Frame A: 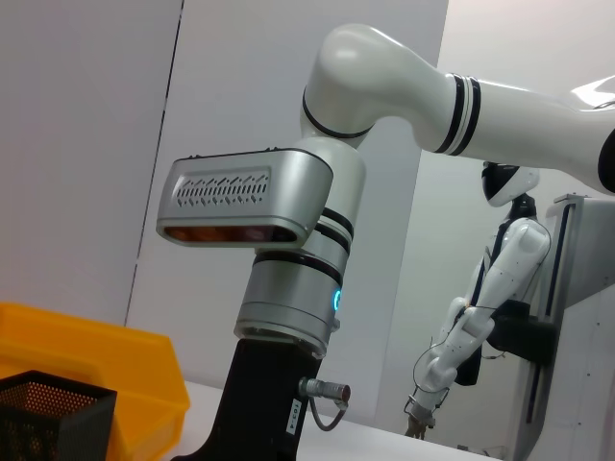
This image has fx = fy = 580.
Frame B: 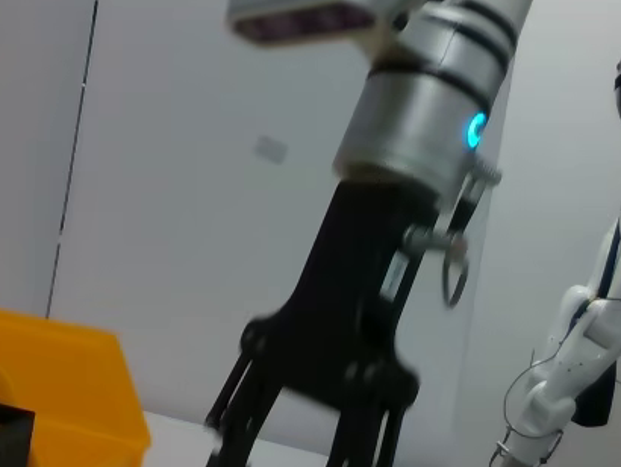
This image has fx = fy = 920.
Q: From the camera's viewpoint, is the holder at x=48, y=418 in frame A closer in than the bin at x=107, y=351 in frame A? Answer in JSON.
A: {"answer": true}
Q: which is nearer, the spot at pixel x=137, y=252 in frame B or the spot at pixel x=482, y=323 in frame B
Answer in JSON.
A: {"answer": "spot at pixel x=137, y=252 in frame B"}
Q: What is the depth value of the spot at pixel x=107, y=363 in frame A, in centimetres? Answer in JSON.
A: {"answer_cm": 58.1}
